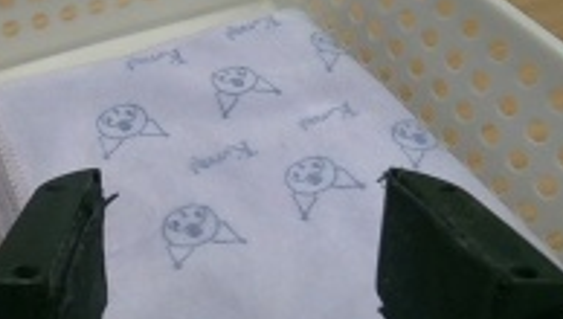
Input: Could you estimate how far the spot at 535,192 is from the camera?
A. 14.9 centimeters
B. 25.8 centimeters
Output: B. 25.8 centimeters
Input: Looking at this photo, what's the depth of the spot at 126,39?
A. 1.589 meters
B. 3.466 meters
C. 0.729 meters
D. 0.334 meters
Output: D. 0.334 meters
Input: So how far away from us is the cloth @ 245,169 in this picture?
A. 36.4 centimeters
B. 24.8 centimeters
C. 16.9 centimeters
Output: B. 24.8 centimeters
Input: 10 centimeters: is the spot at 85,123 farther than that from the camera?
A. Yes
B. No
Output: A. Yes
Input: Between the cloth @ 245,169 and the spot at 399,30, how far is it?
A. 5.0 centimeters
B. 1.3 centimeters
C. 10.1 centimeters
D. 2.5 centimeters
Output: C. 10.1 centimeters
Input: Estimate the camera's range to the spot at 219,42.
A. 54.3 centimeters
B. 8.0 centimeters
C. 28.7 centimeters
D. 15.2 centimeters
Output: C. 28.7 centimeters
